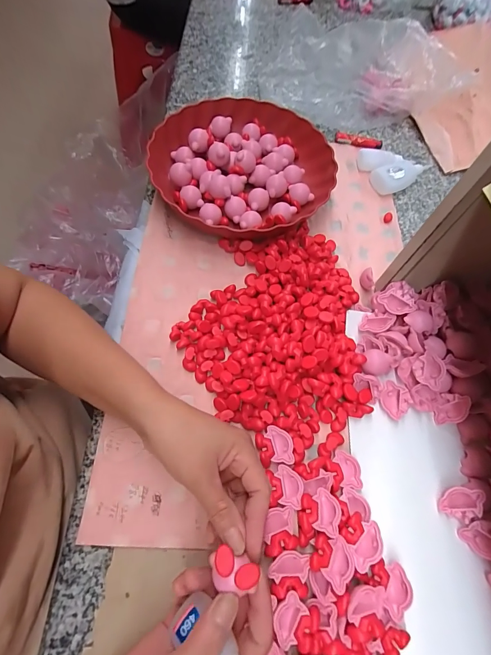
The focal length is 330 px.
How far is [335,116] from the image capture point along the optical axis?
1.682ft

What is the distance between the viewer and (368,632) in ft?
0.824

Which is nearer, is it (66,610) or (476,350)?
(66,610)

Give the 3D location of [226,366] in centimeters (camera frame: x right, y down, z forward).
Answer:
(-2.0, 4.1, 34.3)

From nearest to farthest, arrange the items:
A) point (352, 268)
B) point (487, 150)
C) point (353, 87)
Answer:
point (487, 150)
point (352, 268)
point (353, 87)

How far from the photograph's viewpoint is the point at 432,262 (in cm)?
33.4

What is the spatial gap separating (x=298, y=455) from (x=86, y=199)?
93.0 cm

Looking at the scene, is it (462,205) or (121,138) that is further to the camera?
(121,138)

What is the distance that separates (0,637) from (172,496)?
0.469ft

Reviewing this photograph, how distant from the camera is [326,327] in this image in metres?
0.355

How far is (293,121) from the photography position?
1.553 ft

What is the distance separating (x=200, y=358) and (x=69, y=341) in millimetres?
126

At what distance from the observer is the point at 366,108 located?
0.535 m

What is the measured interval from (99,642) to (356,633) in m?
0.202

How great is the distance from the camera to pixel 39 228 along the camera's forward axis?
100.7cm

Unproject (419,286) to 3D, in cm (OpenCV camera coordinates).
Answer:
(19.9, -4.7, 37.1)

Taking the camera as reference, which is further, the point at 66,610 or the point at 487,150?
the point at 66,610

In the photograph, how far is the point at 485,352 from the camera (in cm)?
33.1

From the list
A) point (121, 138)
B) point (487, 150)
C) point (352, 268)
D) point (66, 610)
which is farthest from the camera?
point (121, 138)

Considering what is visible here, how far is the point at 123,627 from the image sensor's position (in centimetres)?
26.2

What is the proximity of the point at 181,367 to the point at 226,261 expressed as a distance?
148 mm

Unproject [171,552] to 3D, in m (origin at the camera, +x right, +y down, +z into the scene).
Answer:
(-0.065, 0.197, 0.285)

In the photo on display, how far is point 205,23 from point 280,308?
649 millimetres
